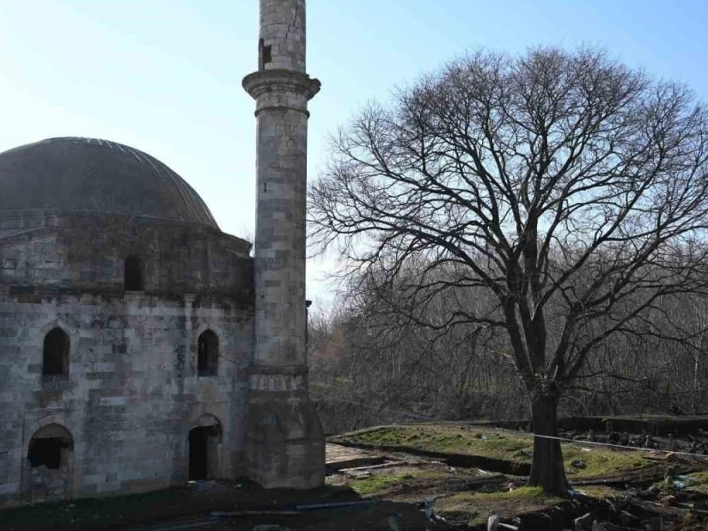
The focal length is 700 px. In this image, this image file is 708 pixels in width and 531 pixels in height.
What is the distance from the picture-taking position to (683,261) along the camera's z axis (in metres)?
15.2

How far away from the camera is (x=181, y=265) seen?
18607mm

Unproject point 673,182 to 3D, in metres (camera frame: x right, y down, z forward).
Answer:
(6.97, -1.81, 14.99)

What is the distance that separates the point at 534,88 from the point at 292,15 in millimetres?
7308

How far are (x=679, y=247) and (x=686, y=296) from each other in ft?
4.41

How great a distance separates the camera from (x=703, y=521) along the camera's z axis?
49.0 feet

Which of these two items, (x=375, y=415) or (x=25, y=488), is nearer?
(x=25, y=488)

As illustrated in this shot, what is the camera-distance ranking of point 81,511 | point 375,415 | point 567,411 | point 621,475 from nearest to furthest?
point 81,511, point 621,475, point 567,411, point 375,415

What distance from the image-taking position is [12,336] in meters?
15.9

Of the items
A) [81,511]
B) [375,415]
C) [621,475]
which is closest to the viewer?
[81,511]

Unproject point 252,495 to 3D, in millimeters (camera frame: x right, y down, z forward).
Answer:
(-2528, 5731, 17290)

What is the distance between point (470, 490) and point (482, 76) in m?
10.8

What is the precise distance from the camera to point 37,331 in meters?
16.2

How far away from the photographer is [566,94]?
52.7 feet

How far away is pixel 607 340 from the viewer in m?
17.4

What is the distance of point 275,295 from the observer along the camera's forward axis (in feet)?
61.3

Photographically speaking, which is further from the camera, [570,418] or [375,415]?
[375,415]

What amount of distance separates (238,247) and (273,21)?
6438mm

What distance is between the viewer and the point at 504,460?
22827 millimetres

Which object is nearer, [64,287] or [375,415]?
[64,287]

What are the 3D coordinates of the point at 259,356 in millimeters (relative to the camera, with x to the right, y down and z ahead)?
(-2497, 2423, 18604)

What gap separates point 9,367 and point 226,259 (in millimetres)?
6052

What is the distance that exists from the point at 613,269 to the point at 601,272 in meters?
0.54
